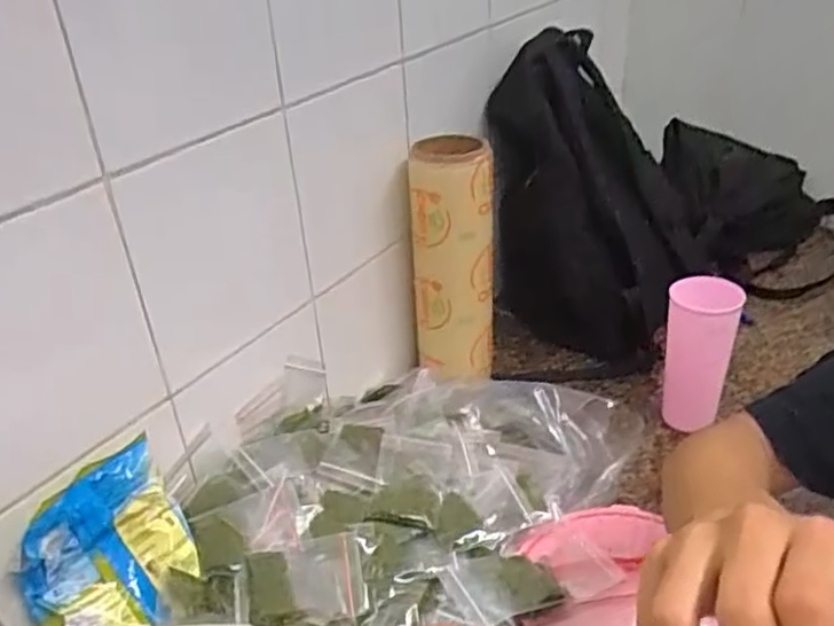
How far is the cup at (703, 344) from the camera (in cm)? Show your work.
Opposite edges: (708, 276), (696, 431)
Physical size ≈ 17.1 cm
Size in the image = √((708 − 696)² + (431 − 276)²) = 155 px
Focal length ≈ 760 px
Distance = focal length × physical size / size in the image = 760 × 17.1 / 155 = 83.8 cm
